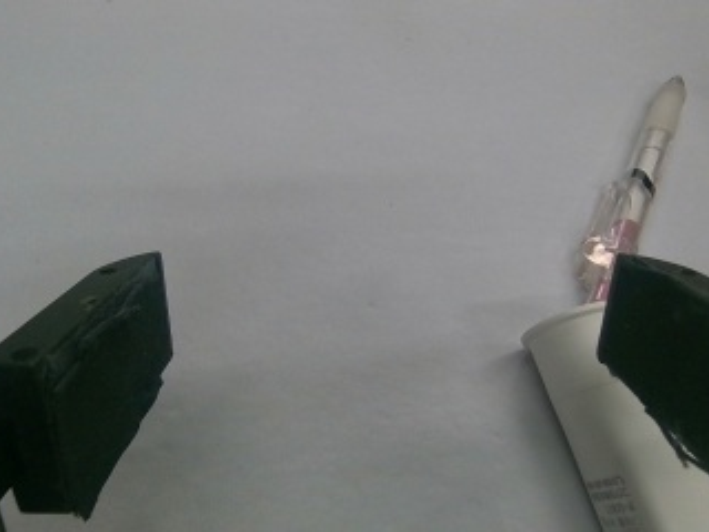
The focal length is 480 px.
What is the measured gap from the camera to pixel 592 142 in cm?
19.5

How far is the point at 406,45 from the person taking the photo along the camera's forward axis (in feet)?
0.694

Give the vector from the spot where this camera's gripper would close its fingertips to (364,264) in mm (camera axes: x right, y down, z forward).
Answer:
(-2, -2, 30)

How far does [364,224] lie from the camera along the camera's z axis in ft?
0.495

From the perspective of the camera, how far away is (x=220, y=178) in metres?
0.151

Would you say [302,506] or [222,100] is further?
[222,100]

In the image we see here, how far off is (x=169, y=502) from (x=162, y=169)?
97mm

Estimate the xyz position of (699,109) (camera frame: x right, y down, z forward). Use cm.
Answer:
(15.6, -7.1, 22.3)

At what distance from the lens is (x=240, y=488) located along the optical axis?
103mm

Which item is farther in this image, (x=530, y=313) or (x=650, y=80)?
(x=650, y=80)

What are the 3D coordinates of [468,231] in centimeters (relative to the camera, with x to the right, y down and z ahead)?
(3.7, -1.1, 15.7)

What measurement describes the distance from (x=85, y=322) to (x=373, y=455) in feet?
0.240

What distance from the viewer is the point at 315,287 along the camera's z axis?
13.5 centimetres

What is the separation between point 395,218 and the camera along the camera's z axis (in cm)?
15.5

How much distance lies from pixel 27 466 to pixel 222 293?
7.3 cm

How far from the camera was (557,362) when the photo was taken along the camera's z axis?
0.118m

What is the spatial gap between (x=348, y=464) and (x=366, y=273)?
0.053 m

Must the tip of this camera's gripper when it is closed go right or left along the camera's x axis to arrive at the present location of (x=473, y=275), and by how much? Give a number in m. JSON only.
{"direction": "right", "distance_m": 0.031}

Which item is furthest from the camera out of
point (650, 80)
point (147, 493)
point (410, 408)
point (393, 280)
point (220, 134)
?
point (650, 80)

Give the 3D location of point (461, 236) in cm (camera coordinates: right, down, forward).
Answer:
(3.4, -1.0, 15.5)

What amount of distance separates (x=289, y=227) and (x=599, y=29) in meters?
0.209

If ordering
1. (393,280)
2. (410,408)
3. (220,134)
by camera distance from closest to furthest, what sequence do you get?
1. (410,408)
2. (393,280)
3. (220,134)

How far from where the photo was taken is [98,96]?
0.162m

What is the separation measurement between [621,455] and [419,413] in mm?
44

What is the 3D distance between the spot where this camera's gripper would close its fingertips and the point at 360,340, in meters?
0.025

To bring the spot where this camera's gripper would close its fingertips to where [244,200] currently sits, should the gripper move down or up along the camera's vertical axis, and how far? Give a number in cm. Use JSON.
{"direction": "up", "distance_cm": 2.2}

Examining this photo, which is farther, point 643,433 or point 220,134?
point 220,134
